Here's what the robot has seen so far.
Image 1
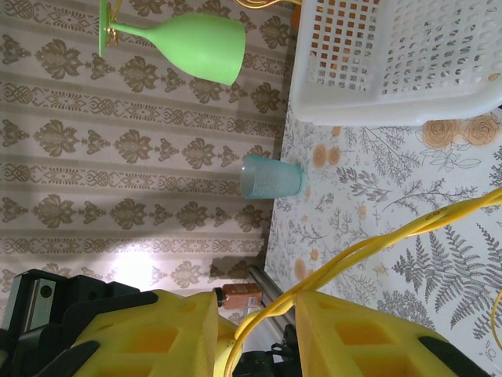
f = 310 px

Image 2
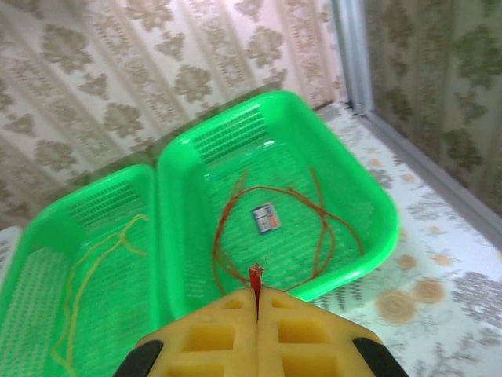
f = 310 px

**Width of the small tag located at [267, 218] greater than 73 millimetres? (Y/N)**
N.

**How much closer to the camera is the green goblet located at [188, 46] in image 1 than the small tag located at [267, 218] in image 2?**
110 millimetres.

